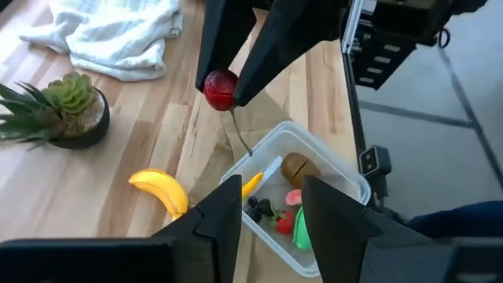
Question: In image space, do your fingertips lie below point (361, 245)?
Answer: No.

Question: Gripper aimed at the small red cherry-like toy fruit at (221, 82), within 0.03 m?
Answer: no

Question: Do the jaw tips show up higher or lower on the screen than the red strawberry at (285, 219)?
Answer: In the image, the jaw tips appear higher than the red strawberry at (285, 219).

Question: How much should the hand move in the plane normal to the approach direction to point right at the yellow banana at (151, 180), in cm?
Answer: To center the yellow banana at (151, 180) on the tool axis, the gripper moves 15.6 cm left and 11.7 cm down.

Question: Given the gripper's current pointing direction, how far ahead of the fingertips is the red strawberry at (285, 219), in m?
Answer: 0.216 m along the approach axis.

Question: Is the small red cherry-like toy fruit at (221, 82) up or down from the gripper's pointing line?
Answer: In the gripper's frame, the vertical direction toward the small red cherry-like toy fruit at (221, 82) is up.

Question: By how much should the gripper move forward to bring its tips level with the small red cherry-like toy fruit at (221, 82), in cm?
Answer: 5.1 cm.

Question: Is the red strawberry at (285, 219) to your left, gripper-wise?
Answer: no

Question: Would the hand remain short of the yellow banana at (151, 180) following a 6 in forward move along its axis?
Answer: yes

